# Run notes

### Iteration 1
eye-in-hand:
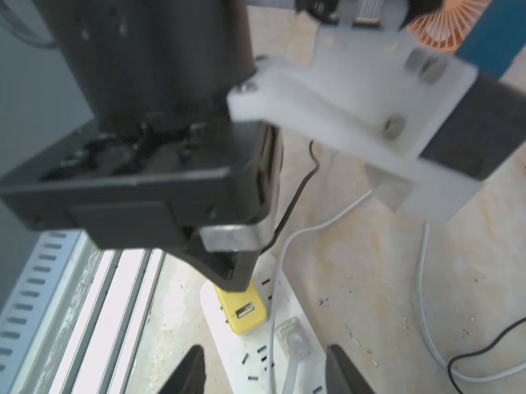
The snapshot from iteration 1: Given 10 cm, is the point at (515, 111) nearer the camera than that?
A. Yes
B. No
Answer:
A.

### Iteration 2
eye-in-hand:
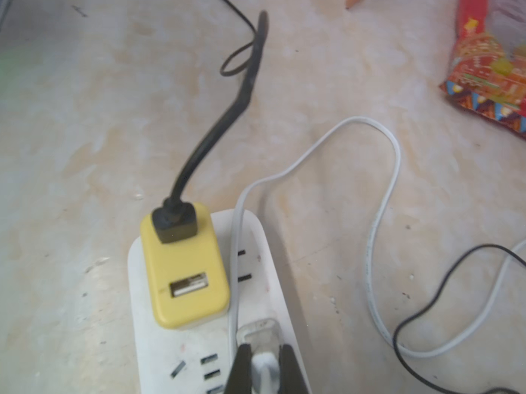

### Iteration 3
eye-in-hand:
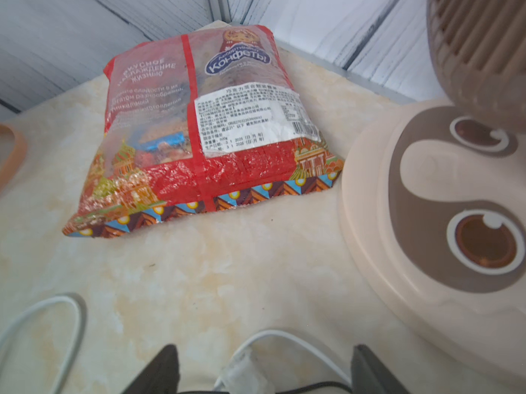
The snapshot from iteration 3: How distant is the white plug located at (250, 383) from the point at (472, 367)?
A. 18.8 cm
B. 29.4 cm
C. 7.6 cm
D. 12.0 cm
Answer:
D.

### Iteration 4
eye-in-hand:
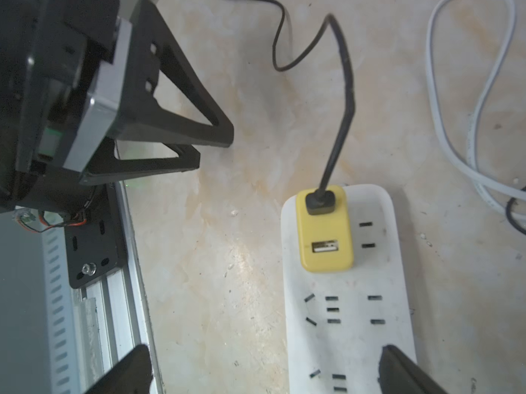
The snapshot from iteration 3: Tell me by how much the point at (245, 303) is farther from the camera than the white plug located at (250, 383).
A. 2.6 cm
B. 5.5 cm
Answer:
A.
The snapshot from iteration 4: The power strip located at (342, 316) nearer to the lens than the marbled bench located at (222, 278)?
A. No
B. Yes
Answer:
B.
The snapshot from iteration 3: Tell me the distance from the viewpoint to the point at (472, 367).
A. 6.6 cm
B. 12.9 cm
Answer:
B.
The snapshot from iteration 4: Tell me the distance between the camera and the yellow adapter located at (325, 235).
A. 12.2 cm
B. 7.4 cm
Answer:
A.
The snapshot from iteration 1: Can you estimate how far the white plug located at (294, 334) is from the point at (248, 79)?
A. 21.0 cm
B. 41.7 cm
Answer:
A.
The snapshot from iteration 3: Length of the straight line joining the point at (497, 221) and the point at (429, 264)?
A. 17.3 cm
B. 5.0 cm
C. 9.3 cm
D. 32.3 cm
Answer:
B.
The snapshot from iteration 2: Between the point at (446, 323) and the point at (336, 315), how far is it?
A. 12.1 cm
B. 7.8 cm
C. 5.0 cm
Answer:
B.
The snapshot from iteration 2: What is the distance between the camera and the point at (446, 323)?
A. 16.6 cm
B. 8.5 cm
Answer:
A.
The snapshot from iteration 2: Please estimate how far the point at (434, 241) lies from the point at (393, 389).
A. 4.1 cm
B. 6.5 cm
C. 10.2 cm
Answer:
C.
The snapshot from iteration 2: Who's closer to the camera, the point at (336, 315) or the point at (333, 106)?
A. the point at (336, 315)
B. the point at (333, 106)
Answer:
A.
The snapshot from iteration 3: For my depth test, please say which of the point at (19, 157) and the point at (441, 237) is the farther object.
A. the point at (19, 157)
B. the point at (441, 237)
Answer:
A.
